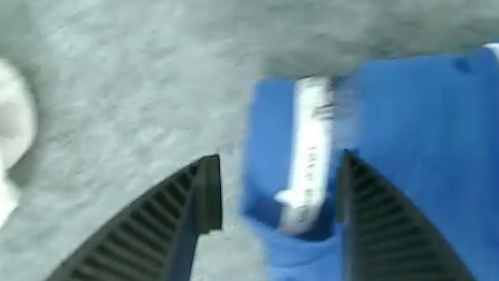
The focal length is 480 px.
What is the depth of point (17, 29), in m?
0.193
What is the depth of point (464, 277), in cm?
8.5
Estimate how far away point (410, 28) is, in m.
0.178
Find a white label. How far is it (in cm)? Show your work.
Position in the image: (304, 196)
Edge pixels: (293, 234), (321, 78)
Size in the image = √((321 - 293)² + (234 - 78)²) = 158 px
Actual size ≈ 5.4 cm
Distance from the camera = focal length · actual size / size in the image = 480 · 5.4 / 158 = 16.4 cm
